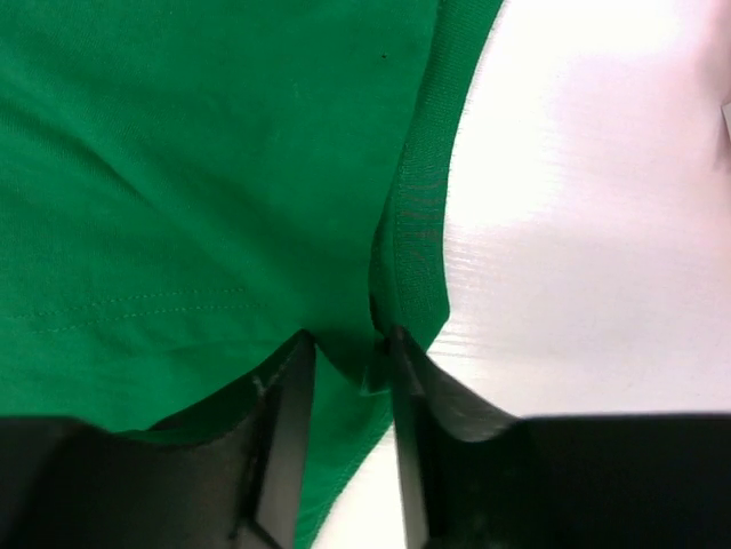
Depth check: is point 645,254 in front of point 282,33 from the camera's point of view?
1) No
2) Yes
1)
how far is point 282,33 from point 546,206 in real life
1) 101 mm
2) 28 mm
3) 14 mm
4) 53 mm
1)
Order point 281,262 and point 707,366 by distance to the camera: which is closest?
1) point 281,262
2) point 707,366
1)
